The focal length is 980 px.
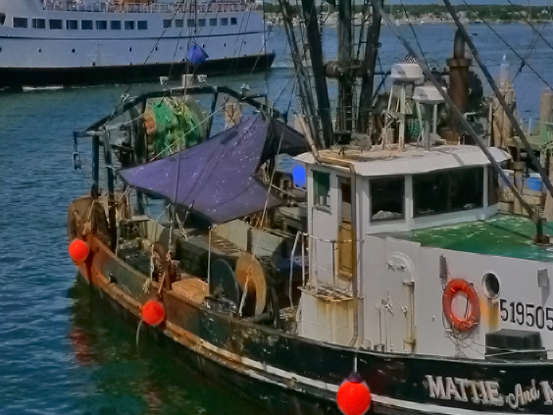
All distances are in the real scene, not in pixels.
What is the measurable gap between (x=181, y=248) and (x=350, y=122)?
4199 mm

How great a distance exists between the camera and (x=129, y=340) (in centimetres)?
1812

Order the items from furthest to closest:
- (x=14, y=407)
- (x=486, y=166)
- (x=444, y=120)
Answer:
1. (x=444, y=120)
2. (x=14, y=407)
3. (x=486, y=166)

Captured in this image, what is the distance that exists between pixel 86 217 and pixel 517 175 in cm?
878

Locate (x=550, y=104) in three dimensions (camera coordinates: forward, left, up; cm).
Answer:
(2898, -818, 307)

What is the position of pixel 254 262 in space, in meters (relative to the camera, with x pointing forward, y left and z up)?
(13.97, 0.31, -0.78)

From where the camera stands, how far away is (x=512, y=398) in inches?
404

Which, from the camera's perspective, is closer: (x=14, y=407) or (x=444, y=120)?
(x=14, y=407)

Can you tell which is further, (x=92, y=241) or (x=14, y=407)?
(x=92, y=241)

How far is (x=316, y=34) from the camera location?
1447 centimetres

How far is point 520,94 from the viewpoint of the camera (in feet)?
214

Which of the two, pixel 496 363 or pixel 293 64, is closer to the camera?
pixel 496 363

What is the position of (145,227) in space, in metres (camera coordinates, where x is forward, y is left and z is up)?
(19.74, 2.63, -0.39)

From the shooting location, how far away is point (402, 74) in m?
12.9

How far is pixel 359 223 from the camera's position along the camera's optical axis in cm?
1214

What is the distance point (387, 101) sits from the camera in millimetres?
15208

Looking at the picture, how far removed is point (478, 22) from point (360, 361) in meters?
7.78

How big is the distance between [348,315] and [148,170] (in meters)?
6.65

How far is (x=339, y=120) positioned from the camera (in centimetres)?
1386

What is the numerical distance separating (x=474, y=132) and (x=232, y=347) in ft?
15.5

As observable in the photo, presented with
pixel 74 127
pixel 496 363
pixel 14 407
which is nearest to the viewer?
pixel 496 363

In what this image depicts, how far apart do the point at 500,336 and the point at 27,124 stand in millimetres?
49513

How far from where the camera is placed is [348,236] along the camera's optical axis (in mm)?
12421
